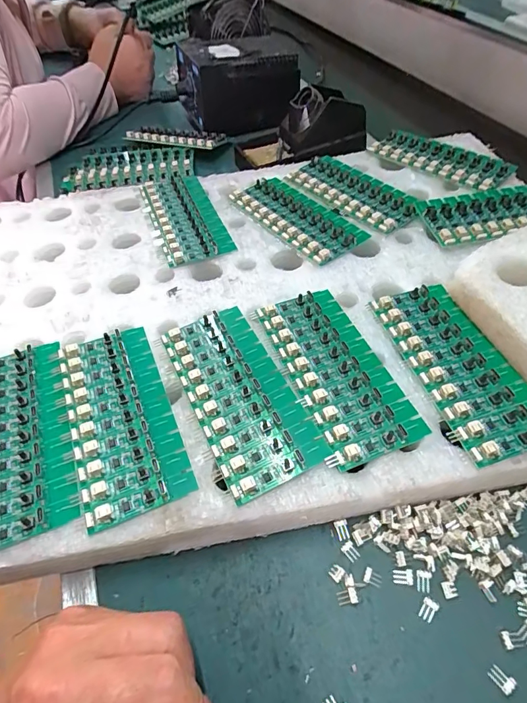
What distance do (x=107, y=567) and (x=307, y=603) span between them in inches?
4.66

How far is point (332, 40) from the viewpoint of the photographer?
851 millimetres

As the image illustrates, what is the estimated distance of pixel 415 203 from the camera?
15.63 inches

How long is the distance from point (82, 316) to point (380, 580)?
27.9 centimetres

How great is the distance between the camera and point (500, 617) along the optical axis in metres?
0.23

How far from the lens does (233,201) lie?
0.42m

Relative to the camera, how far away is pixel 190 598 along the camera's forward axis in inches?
9.50

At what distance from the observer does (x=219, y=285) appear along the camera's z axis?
1.159ft

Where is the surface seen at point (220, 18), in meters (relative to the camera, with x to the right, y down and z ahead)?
(-0.062, -0.479, 0.610)

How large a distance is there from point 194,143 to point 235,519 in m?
0.49

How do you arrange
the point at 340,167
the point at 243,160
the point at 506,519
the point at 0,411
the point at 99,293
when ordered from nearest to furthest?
the point at 506,519
the point at 0,411
the point at 99,293
the point at 340,167
the point at 243,160

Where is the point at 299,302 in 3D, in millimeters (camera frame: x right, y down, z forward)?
(27, -38, 329)

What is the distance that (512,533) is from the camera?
0.824 feet

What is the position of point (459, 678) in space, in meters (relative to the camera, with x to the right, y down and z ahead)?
(0.097, 0.162, 0.213)

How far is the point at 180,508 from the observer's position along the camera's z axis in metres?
0.24

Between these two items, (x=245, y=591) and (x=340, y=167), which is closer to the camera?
(x=245, y=591)

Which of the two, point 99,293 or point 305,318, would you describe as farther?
point 99,293

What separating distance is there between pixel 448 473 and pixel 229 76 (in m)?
0.53

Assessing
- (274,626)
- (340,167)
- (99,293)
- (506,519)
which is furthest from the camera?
(340,167)

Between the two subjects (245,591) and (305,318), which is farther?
(305,318)

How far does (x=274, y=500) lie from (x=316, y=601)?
6.0cm

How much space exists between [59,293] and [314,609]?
29.9 cm

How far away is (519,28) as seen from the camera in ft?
2.61
